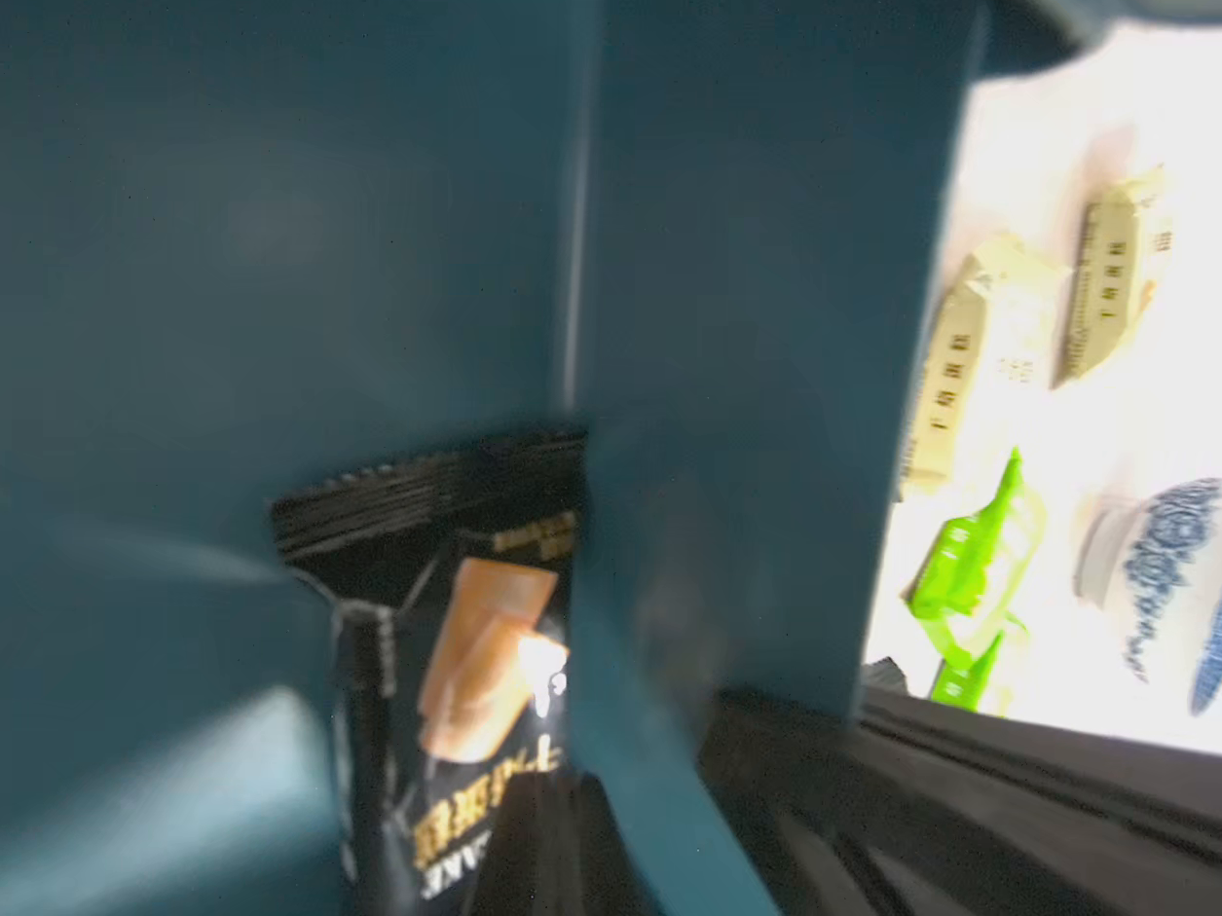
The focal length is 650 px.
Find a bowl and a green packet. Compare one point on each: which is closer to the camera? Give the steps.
Bowl: pixel (1175, 557), depth ≈ 29.8 cm
Green packet: pixel (974, 568), depth ≈ 22.5 cm
Compare the depths: 22.5 < 29.8
Closer: green packet
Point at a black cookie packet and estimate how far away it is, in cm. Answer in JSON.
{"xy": [435, 544], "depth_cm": 10.5}
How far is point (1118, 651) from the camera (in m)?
0.321
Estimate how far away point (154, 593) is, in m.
0.087
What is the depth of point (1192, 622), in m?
0.291
